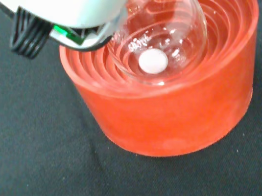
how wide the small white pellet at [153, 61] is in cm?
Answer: 1.4
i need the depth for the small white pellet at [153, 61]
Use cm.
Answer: 14.4
